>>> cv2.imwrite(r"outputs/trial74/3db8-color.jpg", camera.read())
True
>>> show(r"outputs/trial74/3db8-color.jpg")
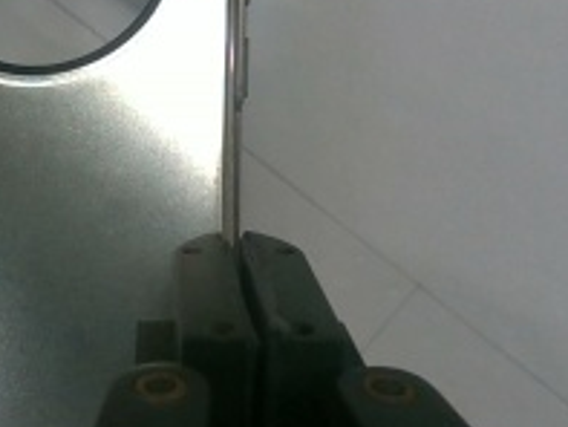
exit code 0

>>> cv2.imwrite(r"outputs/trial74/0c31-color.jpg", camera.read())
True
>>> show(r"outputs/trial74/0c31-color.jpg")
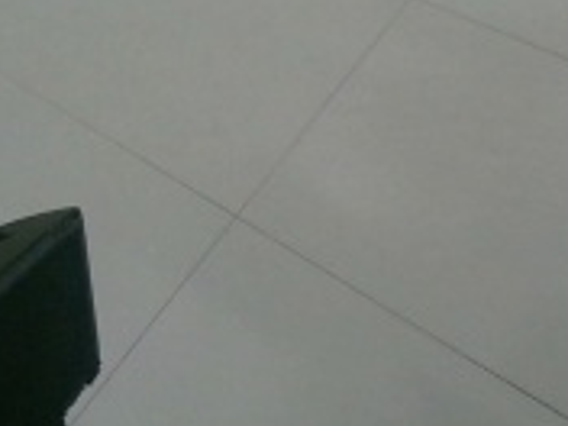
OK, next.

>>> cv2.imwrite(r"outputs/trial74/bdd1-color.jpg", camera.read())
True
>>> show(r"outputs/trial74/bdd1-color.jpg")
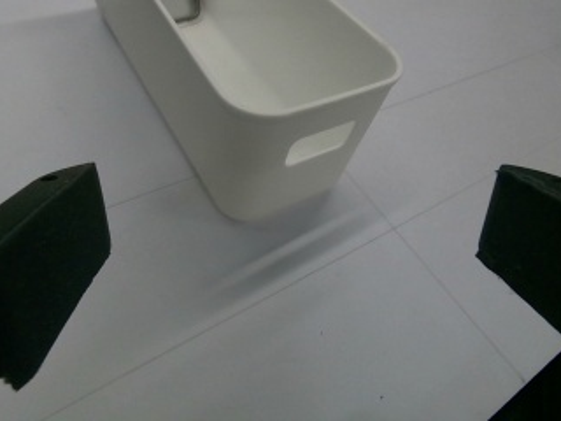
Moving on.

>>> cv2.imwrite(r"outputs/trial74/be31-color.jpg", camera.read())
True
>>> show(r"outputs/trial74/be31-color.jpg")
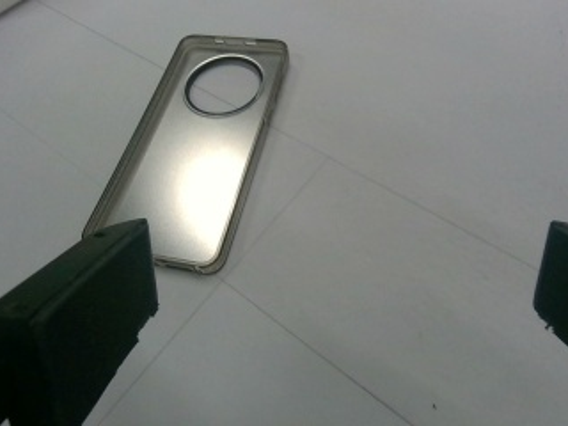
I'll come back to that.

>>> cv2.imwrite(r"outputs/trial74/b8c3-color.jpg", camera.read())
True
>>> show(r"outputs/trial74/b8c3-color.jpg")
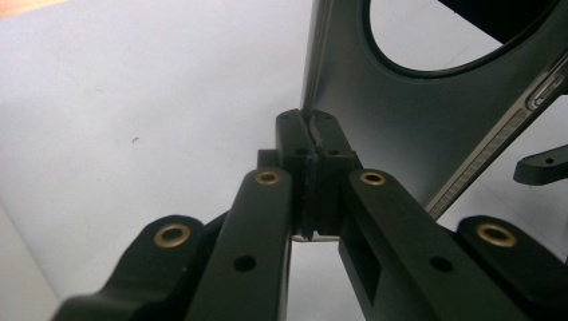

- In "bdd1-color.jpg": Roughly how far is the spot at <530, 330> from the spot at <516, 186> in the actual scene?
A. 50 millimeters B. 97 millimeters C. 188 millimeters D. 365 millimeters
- C
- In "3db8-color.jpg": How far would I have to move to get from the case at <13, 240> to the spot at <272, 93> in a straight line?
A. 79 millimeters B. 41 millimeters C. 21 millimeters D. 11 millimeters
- A
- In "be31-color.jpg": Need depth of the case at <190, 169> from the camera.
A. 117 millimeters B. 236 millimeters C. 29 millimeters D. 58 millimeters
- B
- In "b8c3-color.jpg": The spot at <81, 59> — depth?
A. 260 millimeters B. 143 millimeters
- A
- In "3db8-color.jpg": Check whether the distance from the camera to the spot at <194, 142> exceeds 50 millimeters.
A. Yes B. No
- A
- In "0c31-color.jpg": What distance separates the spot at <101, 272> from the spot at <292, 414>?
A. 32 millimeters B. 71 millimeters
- B
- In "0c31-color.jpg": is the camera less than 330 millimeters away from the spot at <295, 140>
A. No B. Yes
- B
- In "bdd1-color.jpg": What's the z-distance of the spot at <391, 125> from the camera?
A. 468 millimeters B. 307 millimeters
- B
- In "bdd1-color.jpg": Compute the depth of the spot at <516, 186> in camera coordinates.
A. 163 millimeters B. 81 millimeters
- B
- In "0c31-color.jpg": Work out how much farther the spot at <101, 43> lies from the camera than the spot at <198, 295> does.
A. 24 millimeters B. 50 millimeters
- B
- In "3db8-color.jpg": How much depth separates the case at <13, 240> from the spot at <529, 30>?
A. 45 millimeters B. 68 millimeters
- B
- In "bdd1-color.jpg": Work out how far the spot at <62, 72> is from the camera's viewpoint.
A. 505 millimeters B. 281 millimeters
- B
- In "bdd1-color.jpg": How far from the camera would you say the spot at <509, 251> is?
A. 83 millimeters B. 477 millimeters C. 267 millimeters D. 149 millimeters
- A
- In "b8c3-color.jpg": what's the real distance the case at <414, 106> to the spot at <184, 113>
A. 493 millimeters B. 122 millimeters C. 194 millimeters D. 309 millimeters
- C
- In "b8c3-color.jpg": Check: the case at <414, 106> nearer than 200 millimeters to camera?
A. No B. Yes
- B
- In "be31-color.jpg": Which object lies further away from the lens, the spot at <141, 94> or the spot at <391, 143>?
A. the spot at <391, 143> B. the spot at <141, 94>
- B
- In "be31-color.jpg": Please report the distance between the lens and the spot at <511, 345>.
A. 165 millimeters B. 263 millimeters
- A
